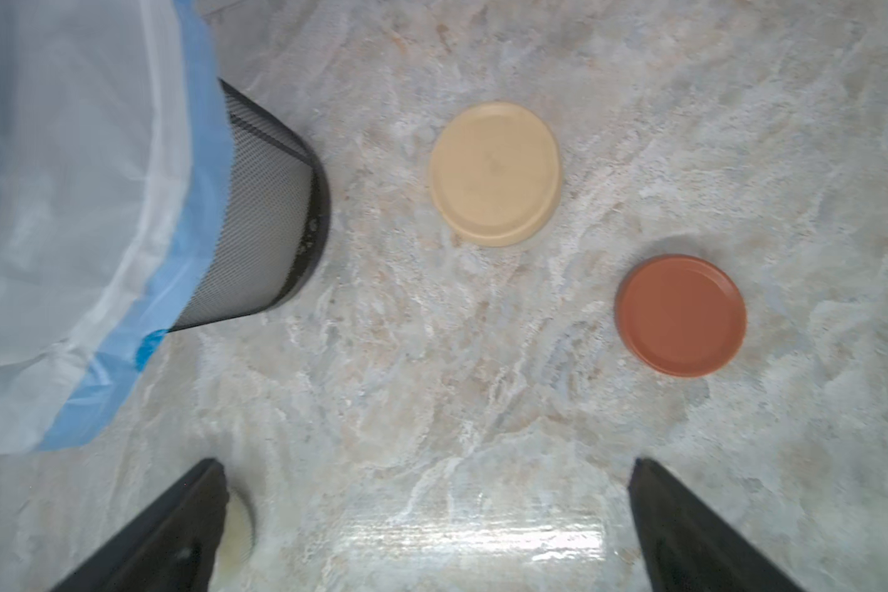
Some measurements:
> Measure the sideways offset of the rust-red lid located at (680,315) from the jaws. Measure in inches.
Best guess: 7.0 in to the right.
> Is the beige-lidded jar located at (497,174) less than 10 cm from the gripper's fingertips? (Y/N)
N
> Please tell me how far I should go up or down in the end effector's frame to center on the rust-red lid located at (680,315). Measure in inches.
Move 3.7 in down.
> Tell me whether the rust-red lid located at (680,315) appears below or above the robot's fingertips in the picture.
The rust-red lid located at (680,315) appears above the robot's fingertips in the picture.
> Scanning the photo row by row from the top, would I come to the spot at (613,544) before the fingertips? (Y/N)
N.
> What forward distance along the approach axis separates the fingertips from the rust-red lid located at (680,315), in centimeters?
Something like 19.1 cm.
